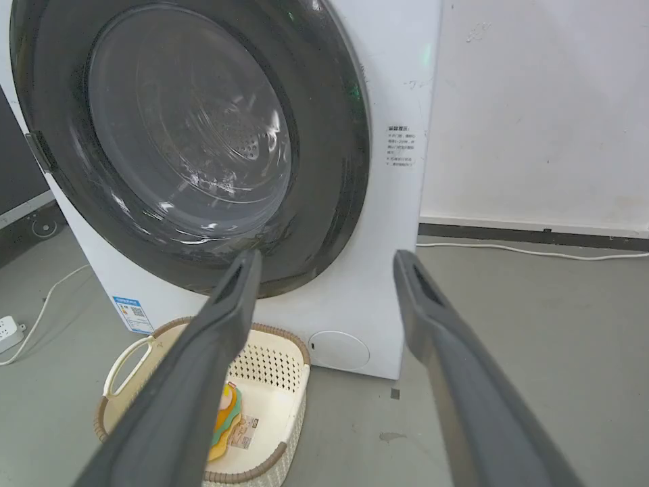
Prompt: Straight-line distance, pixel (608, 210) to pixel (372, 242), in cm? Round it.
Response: 82

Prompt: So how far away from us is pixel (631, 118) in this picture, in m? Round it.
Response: 0.75

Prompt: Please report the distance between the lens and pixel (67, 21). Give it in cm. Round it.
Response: 36

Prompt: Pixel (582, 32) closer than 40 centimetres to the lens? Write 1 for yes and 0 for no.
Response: 0

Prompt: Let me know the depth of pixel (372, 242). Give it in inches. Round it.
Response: 18

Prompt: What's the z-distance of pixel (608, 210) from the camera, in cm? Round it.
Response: 87

